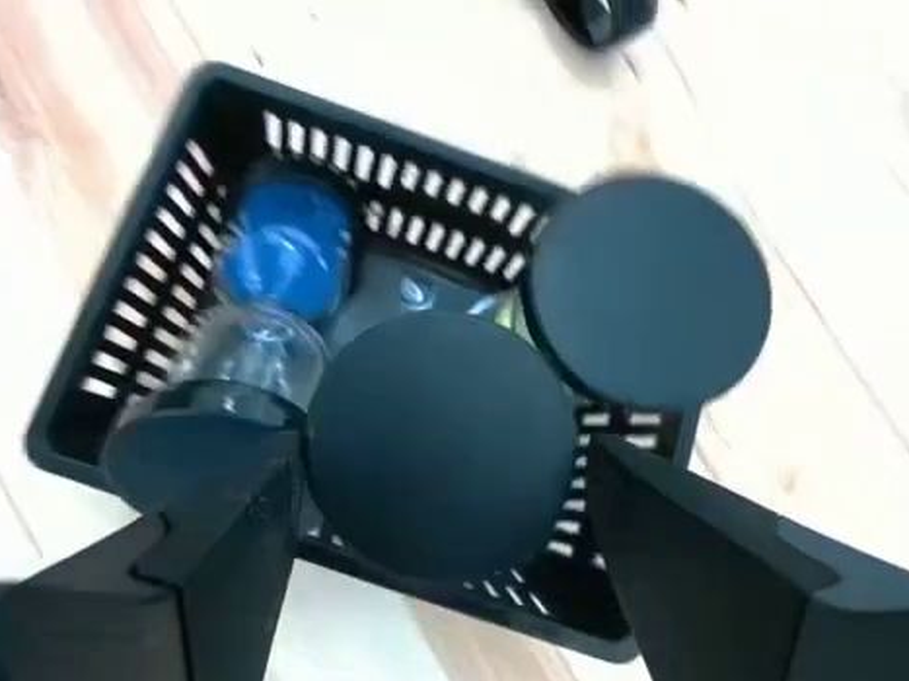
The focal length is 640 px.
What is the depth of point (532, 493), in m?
0.10
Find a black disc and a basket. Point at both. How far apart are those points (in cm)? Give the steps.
Black disc: at (438, 413), depth: about 10.7 cm
Basket: at (452, 205), depth: about 18.6 cm
Offset in the image plane: about 5.4 cm
Depth offset = 18.6 - 10.7 = 7.9 cm
Total distance = sqrt(offset in the image plane^2 + depth offset^2) = sqrt(5.4^2 + 7.9^2) = 9.6 cm
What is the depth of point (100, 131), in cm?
21.8
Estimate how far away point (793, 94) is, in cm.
24.9
